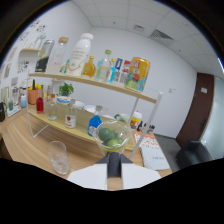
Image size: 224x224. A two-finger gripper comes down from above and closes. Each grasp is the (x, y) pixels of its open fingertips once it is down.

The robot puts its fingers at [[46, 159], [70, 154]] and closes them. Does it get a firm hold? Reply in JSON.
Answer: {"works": true}

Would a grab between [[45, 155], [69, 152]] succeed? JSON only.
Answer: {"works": true}

